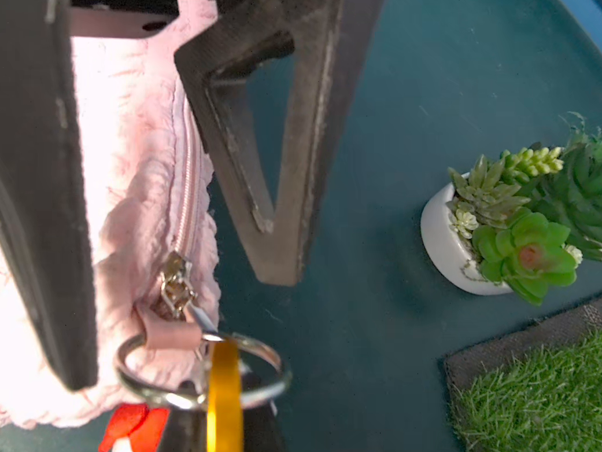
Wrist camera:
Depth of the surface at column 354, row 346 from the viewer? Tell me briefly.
About 29.0 cm.
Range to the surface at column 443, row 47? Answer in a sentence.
I'd estimate 43.4 cm.
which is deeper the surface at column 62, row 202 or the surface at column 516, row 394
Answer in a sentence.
The surface at column 516, row 394 is further away.
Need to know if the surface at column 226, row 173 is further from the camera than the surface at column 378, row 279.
No.
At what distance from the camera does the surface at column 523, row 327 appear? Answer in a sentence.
That's 34.6 cm.
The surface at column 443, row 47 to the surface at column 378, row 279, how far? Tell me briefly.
Approximately 25.5 cm.
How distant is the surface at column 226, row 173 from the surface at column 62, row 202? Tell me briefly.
Roughly 6.8 cm.
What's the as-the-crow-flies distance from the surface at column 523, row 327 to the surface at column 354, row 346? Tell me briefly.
Approximately 13.5 cm.
